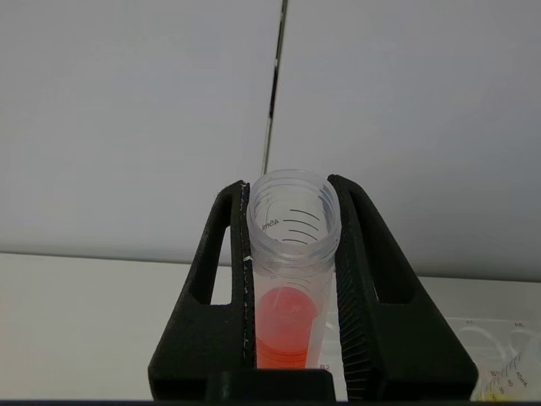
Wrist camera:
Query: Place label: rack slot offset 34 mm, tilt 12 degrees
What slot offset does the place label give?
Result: The place label gives a rack slot offset of 34 mm.
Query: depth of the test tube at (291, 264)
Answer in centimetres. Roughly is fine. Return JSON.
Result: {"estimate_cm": 11}
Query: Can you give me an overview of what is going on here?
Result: A black two-fingered gripper is around an open, clear plastic tube with reddish-orange contents at the bottom. Behind it are a white surface and a pale wall with a dark narrow line running down it. At the lower right, part of another clear container with something yellow in it can be seen.
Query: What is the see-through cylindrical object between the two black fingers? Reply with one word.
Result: Tube
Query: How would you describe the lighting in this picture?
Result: Soft and somewhat dim
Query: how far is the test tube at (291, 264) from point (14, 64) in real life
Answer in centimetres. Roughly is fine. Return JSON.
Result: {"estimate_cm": 25}
